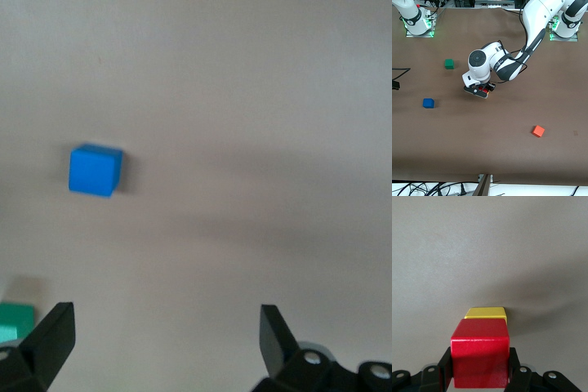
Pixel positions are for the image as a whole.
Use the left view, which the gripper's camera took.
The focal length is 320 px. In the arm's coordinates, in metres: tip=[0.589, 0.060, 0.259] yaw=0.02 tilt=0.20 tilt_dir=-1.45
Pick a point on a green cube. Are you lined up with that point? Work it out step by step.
Green cube: at (8, 322)
Where the gripper would land: (176, 178)
Offset right in the image ≈ -0.247 m
Offset up in the image ≈ -0.199 m
Image right, in the arm's axes = (cos(yaw), sin(yaw)) = (cos(0.02), sin(0.02)) = (1.000, 0.020)
Image up, in the arm's axes = (-sin(yaw), cos(yaw)) = (-0.020, 1.000)
Move = offset right * image right + offset up * image up = -0.247 * (1.000, 0.020) + (-0.199) * (-0.020, 1.000) = (-0.243, -0.204) m
Goal = tip + move = (0.589, 0.060) + (-0.243, -0.204) = (0.346, -0.144) m
Distance to move = sqrt((-0.243)^2 + (-0.204)^2) = 0.317 m
Lined up (within 0.02 m)? 0.317 >= 0.02, so no
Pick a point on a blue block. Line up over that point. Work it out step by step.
Blue block: at (94, 170)
Where the gripper would land: (176, 178)
Offset right in the image ≈ -0.091 m
Offset up in the image ≈ 0.027 m
Image right, in the arm's axes = (cos(yaw), sin(yaw)) = (cos(0.02), sin(0.02)) = (1.000, 0.020)
Image up, in the arm's axes = (-sin(yaw), cos(yaw)) = (-0.020, 1.000)
Move = offset right * image right + offset up * image up = -0.091 * (1.000, 0.020) + 0.027 * (-0.020, 1.000) = (-0.092, 0.025) m
Goal = tip + move = (0.589, 0.060) + (-0.092, 0.025) = (0.497, 0.085) m
Distance to move = sqrt((-0.092)^2 + 0.025^2) = 0.095 m
Lined up to begin with (within 0.02 m)? 0.095 >= 0.02, so no
